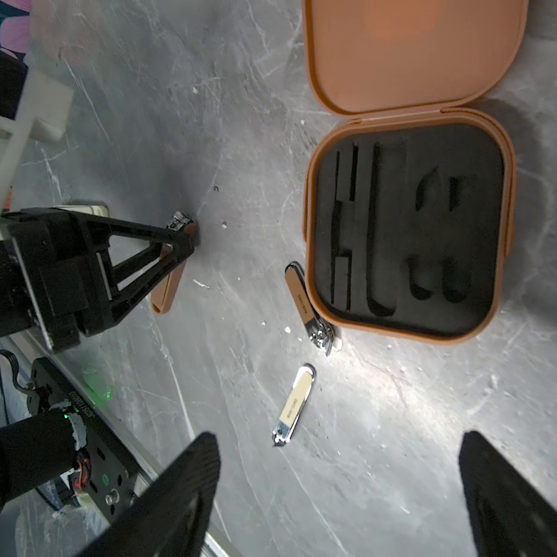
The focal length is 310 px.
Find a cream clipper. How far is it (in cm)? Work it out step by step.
Position in the image: (294, 403)
Endpoints: (277, 445), (311, 365)
Span in the image = √((311 − 277)² + (445 − 365)²) = 87 px
Physical span ≈ 5.9 cm
Distance = focal length × physical span ÷ span in the image = 310 × 5.9 ÷ 87 = 21.0 cm
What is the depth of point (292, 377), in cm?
21.9
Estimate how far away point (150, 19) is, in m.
0.267
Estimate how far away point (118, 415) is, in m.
0.319
